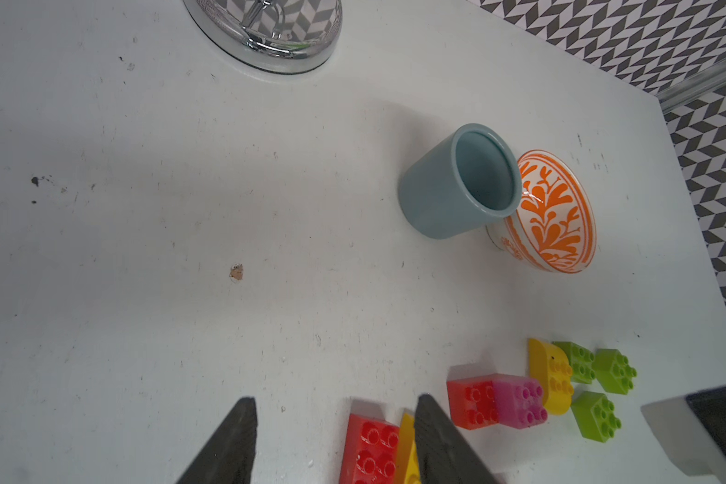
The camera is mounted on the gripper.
Does reaching the larger yellow brick mean moving the hand left or right?
Right.

Is the larger yellow brick beyond where the jaws end up after a 30 cm advance along their pointing direction?
No.

